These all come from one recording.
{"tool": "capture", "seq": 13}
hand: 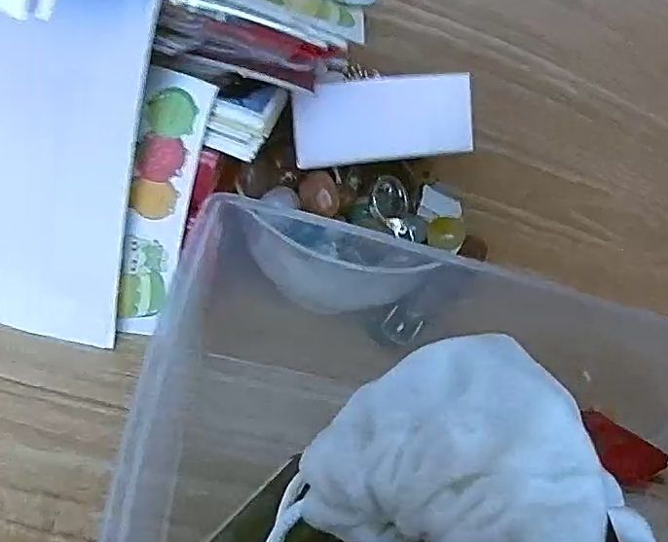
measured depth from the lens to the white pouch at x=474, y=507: 82 mm.
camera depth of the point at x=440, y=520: 84 mm.
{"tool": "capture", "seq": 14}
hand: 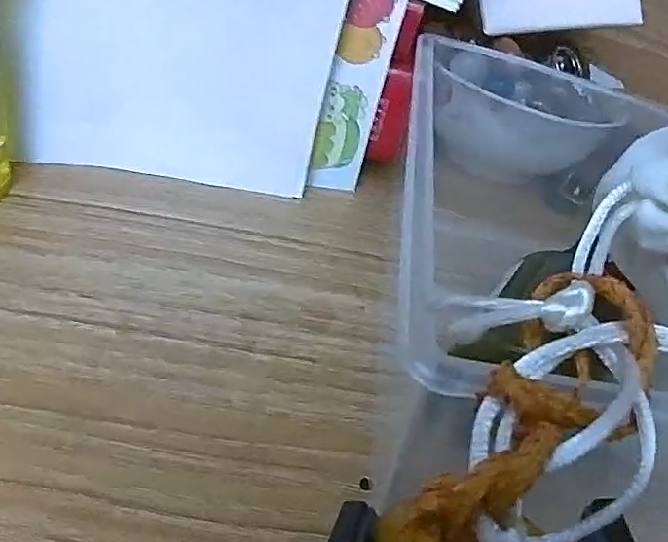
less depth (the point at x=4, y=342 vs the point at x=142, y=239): The point at x=4, y=342.
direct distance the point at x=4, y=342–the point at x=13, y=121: 110 mm.
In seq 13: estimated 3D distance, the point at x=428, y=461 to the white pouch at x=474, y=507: 11 mm.
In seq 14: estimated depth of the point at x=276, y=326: 187 mm.
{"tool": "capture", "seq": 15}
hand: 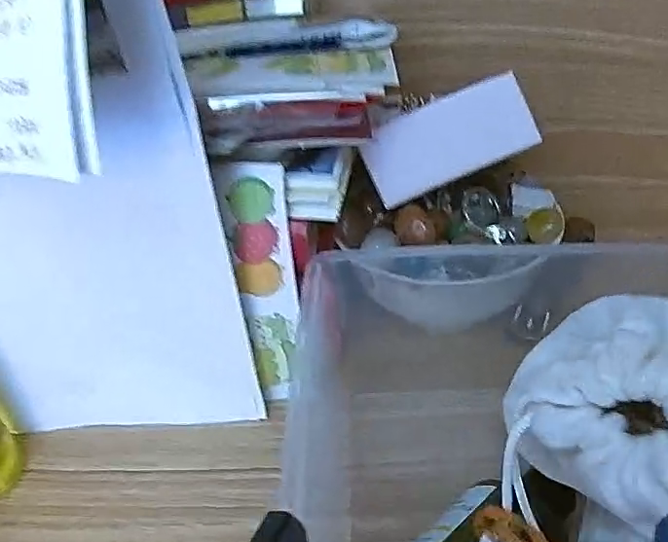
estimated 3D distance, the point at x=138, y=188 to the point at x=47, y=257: 53 mm.
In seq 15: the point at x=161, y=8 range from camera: 146 mm.
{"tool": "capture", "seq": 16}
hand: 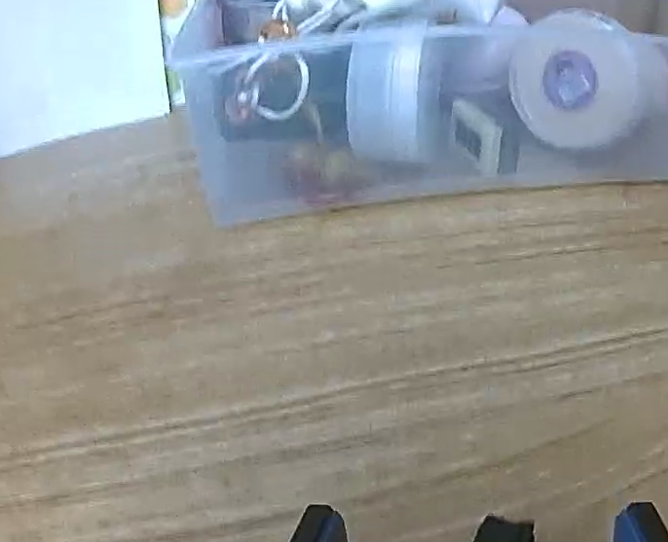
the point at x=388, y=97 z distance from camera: 212 mm.
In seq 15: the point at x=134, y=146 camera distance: 185 mm.
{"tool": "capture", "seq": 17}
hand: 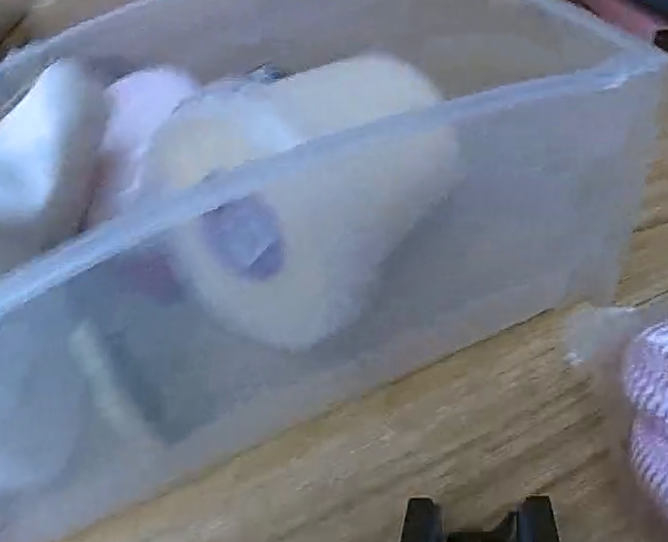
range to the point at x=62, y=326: 97 mm.
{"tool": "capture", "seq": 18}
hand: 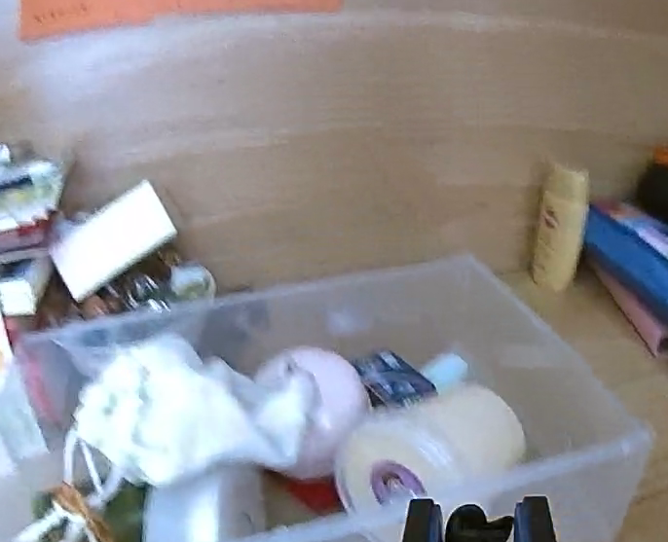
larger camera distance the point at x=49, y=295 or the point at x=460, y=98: The point at x=460, y=98.
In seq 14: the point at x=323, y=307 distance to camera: 197 mm.
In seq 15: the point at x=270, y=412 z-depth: 260 mm.
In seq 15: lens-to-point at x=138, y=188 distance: 195 mm.
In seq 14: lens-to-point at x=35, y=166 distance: 235 mm.
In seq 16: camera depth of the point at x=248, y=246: 230 mm.
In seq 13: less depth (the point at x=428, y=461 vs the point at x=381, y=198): The point at x=428, y=461.
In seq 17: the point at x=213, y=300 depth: 109 mm.
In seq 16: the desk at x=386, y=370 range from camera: 174 mm.
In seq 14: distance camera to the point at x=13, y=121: 226 mm.
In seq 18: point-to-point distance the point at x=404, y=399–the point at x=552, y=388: 71 mm.
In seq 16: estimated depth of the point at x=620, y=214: 234 mm.
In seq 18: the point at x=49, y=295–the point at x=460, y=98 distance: 301 mm.
